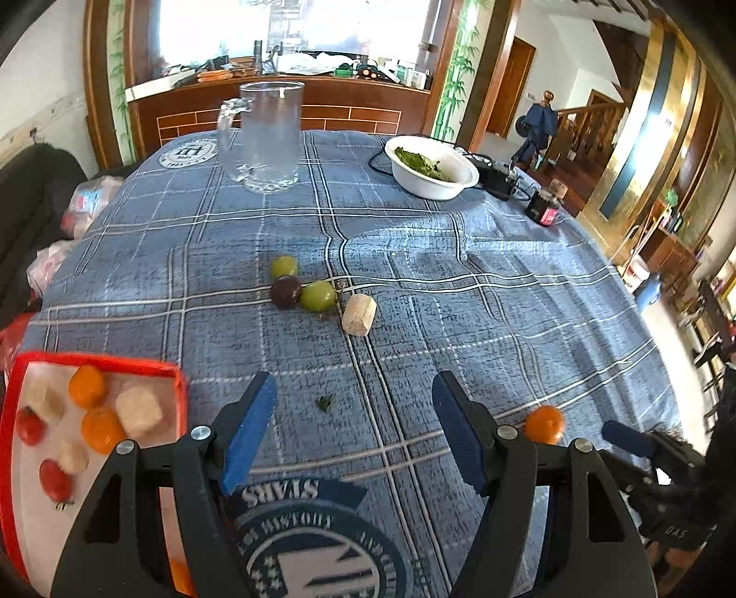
If the beige cube near (359, 314) were slid straight toward the red-labelled jar near (545, 209), would it move right or left across the image?
Options: left | right
Answer:
right
A scanner reads this picture one horizontal line at a time, beginning with the bottom line. Which of the red-labelled jar near (545, 209) or the beige cube near (359, 314) does it reach first?
Options: the beige cube | the red-labelled jar
Answer:
the beige cube
Hauling the dark purple fruit near (285, 291) over to the red-labelled jar near (545, 209), which side of the dark purple fruit near (285, 291) is the leading side, right or left?
Options: right | left
Answer:
right
